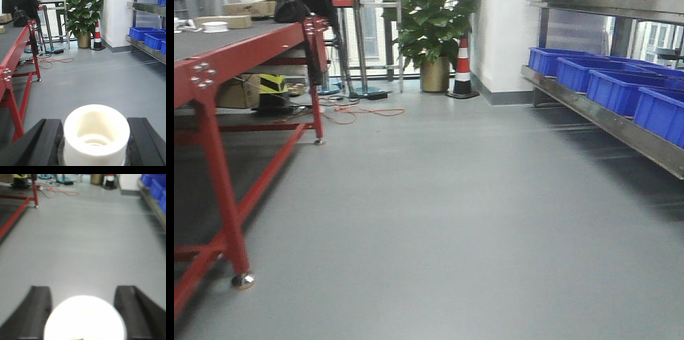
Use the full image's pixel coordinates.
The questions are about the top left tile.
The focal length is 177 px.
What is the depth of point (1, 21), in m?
2.253
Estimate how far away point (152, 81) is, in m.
2.371
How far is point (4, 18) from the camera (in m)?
2.254
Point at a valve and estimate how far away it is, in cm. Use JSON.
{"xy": [96, 135], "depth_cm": 11.0}
